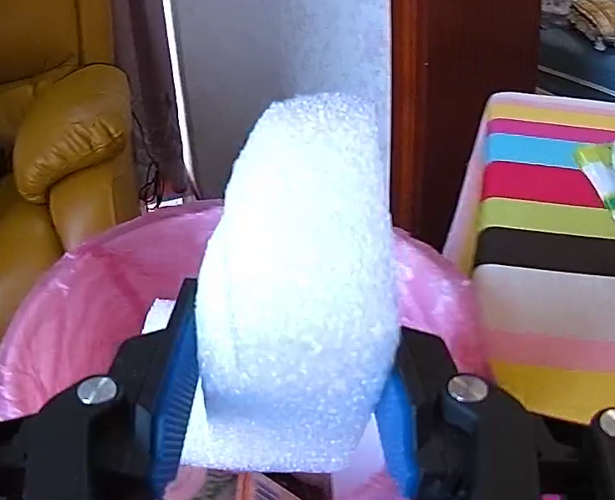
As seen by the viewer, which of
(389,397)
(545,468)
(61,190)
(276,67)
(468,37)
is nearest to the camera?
(545,468)

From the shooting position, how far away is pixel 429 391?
86 mm

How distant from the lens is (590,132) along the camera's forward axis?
1.552 ft

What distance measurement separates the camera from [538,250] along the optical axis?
330 millimetres

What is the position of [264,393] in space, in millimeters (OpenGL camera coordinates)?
(-8, -29, -99)

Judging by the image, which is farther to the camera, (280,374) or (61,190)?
(61,190)

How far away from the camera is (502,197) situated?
390mm

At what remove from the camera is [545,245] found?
33.3 centimetres

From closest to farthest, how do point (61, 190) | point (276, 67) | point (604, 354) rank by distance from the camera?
point (604, 354) → point (61, 190) → point (276, 67)

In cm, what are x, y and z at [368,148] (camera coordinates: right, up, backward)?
(1.2, 1.9, -9.7)

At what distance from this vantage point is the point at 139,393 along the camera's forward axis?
3.18 inches

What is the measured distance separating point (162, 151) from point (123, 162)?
32.61 inches

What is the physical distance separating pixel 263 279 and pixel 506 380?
20.1 centimetres

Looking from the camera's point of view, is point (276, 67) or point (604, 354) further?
point (276, 67)

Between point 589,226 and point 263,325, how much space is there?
13.29 inches

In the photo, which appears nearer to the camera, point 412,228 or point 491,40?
point 491,40

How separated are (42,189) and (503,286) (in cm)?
73.2

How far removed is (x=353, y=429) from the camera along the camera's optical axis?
4.34 inches

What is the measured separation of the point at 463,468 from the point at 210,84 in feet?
4.909

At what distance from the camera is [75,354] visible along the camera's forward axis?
29.0 centimetres

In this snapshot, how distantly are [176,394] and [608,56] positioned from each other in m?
1.558

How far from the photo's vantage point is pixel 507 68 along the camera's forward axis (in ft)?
2.477

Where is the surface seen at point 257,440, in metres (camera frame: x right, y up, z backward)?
(-0.011, -0.045, -0.116)
